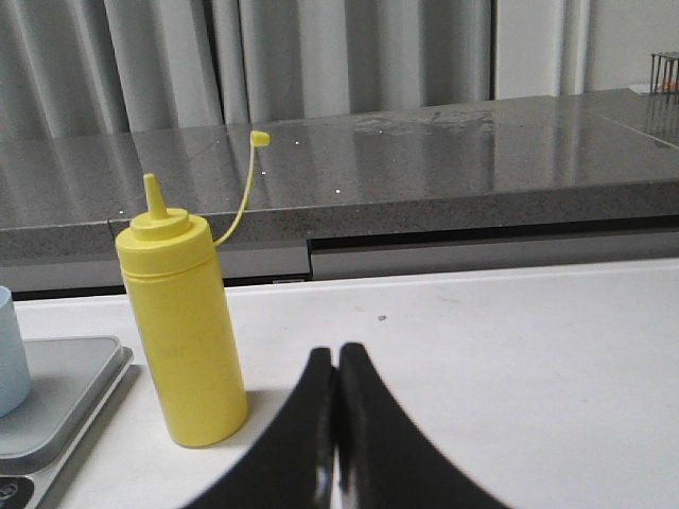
A person faces the camera. To push the cup toward the bottle at [166, 248], which way should they slide it, their right or left?

Left

If a zoomed-in crop is centered on the cup and I want it on the bottle at [166, 248] instead, which way do I slide the crop, right or left?

Right

